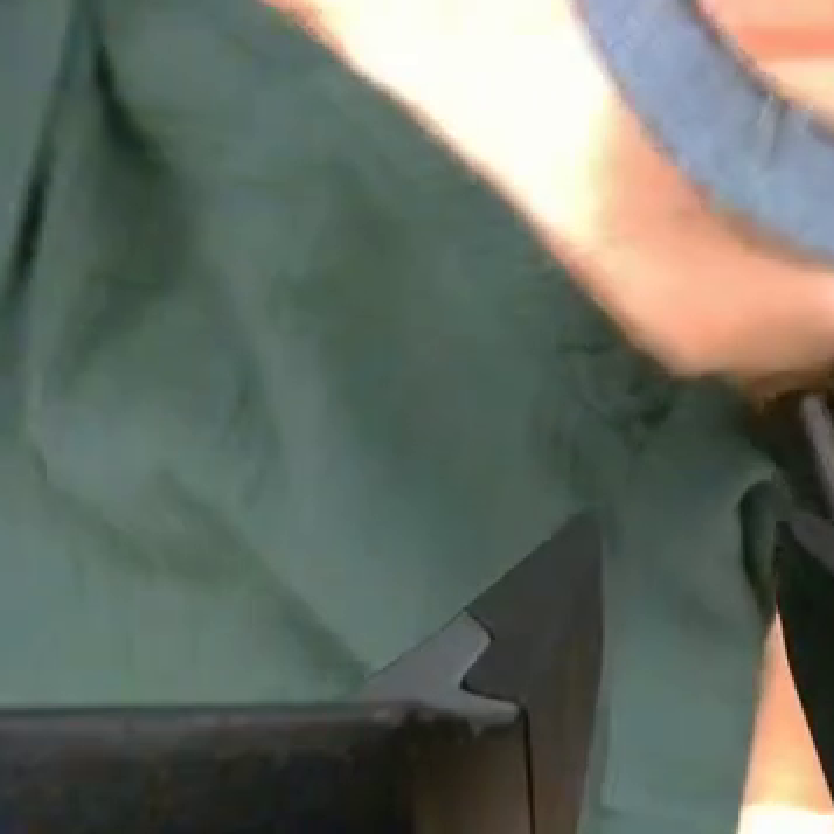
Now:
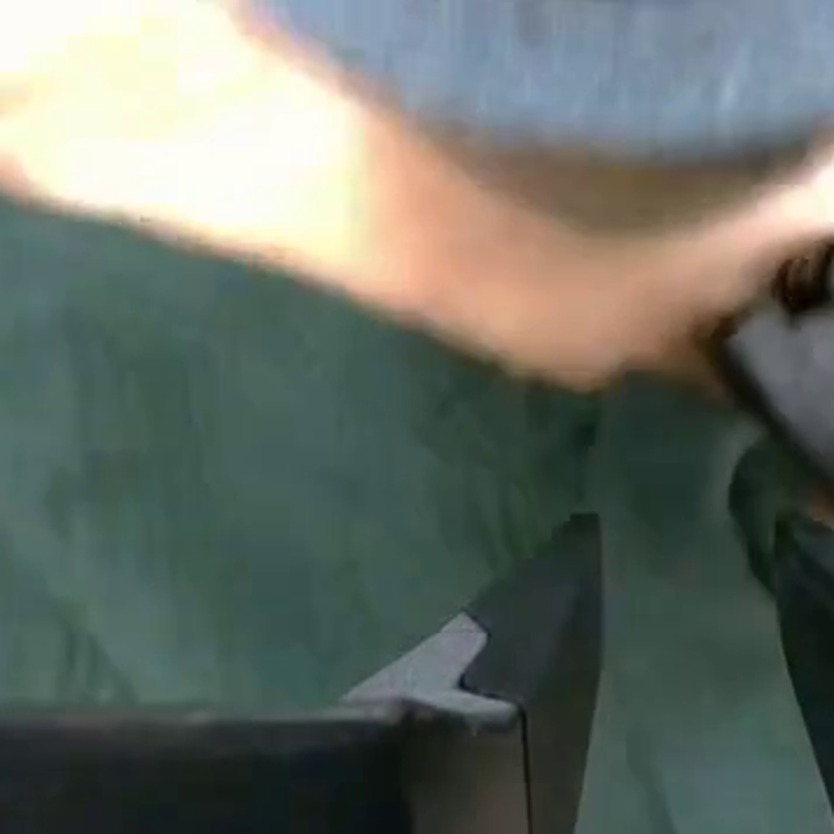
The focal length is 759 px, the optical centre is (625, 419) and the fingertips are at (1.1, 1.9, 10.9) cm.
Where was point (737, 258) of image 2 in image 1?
[829, 317]
